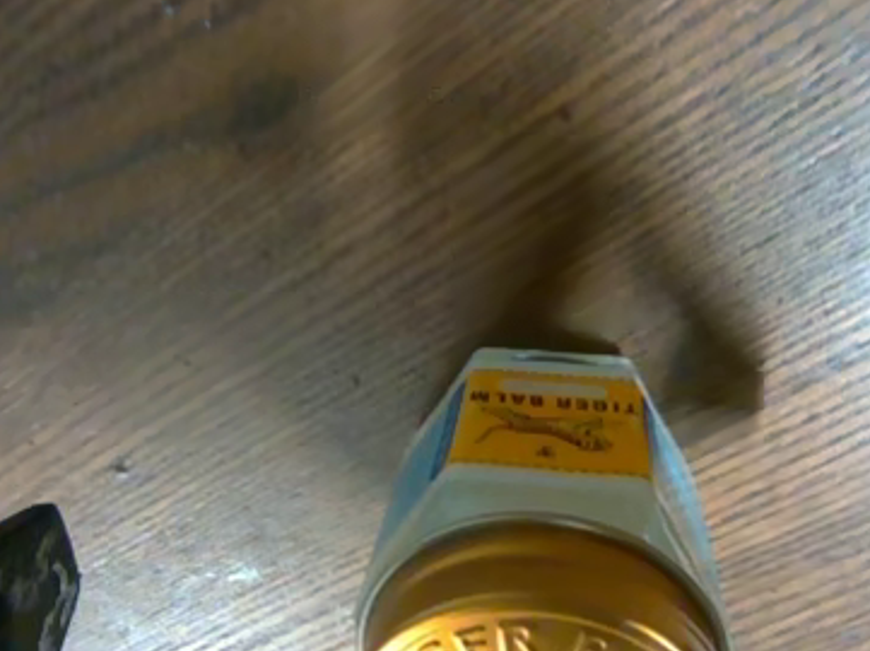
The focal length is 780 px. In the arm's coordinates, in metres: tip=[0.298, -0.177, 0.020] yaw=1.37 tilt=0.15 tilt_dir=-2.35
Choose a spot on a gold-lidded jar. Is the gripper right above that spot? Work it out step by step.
Gold-lidded jar: pixel (543, 553)
Where the gripper would land: (446, 549)
Error right in the image ≈ 0.012 m
Error up in the image ≈ 0.013 m
Image right, in the arm's axes = (cos(yaw), sin(yaw)) = (cos(1.37), sin(1.37)) = (0.199, 0.980)
Image up, in the arm's axes = (-sin(yaw), cos(yaw)) = (-0.980, 0.199)
Move = error right × image right + error up × image up = 0.012 × (0.199, 0.980) + 0.013 × (-0.980, 0.199) = (-0.010, 0.014) m
New position = tip + move = (0.298, -0.177) + (-0.010, 0.014) = (0.288, -0.163) m
Distance to move = √((-0.010)² + 0.014²) = 0.017 m
Lined up (within 0.02 m)? 0.017 < 0.02, so yes
